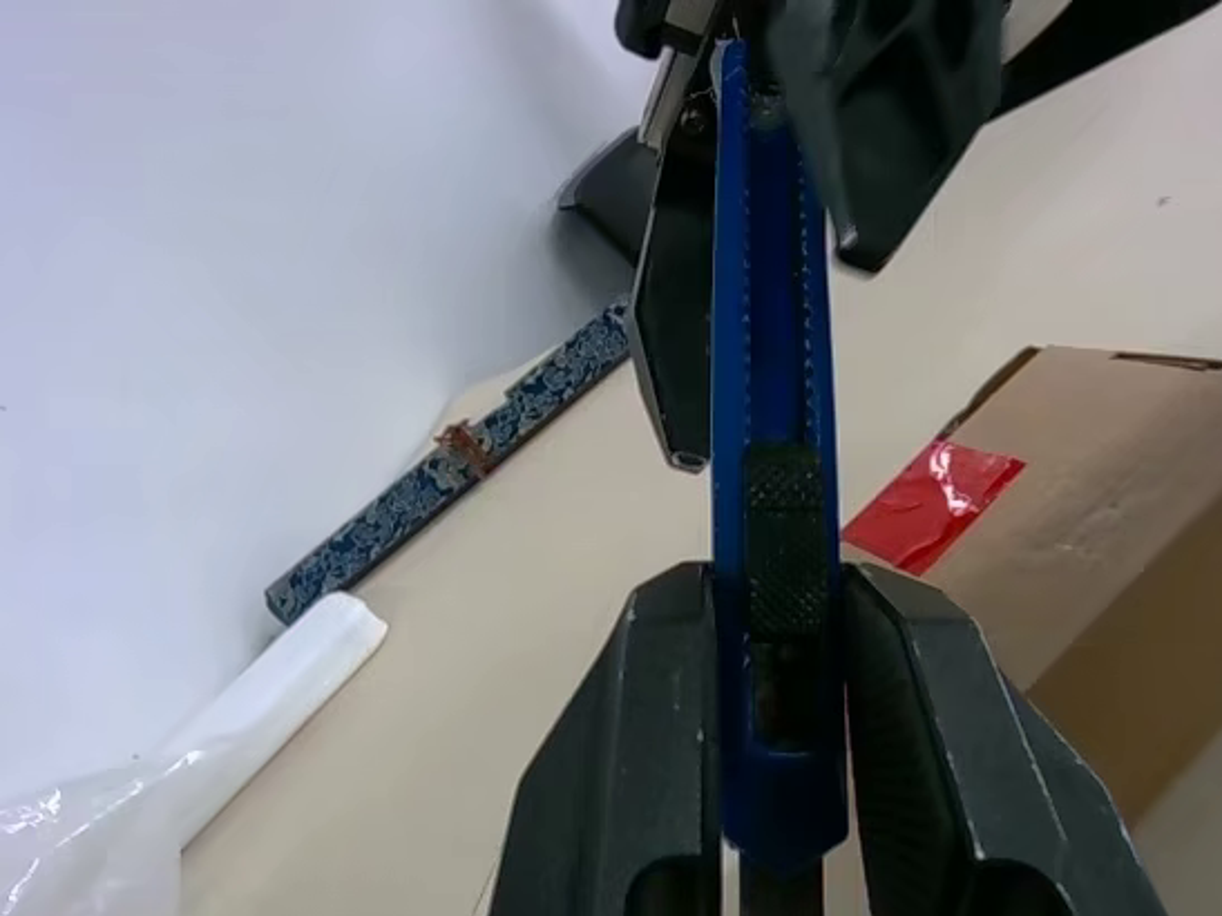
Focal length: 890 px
What's the grasp width for the blue cutter near (771, 423)?
1.4 cm
Distance of the blue cutter near (771, 423) from the lens?
10.3 cm
